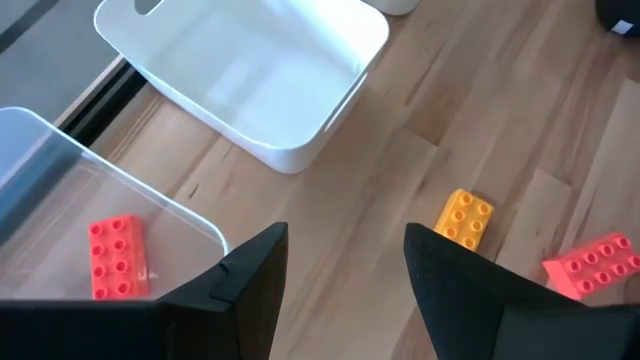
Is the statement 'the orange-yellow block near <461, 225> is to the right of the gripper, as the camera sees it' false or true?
true
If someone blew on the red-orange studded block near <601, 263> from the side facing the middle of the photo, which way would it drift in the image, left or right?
right
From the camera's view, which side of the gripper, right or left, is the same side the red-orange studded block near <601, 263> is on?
right
